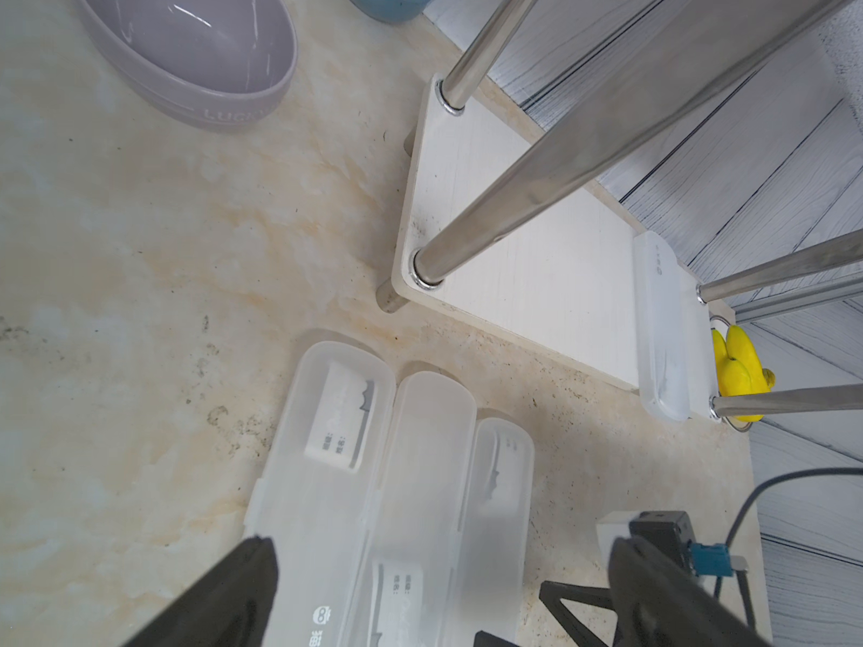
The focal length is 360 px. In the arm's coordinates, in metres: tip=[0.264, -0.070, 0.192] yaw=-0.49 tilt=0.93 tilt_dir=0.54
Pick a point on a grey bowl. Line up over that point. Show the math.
Grey bowl: at (205, 57)
Spot straight below the gripper: (278, 494)
Gap right in the picture ≈ -0.083 m
Gap up in the picture ≈ 0.271 m
Picture right, in the arm's axes = (cos(yaw), sin(yaw)) = (cos(-0.49), sin(-0.49)) = (0.882, -0.471)
Picture up, in the arm's axes = (-sin(yaw), cos(yaw)) = (0.471, 0.882)
Move = gap right × picture right + gap up × picture up = -0.083 × (0.882, -0.471) + 0.271 × (0.471, 0.882) = (0.054, 0.278) m
Goal = tip + move = (0.264, -0.070) + (0.054, 0.278) = (0.318, 0.208) m
Length of the move = √(0.054² + 0.278²) = 0.283 m
Lined up already (within 0.02 m)? 0.283 ≥ 0.02, so no
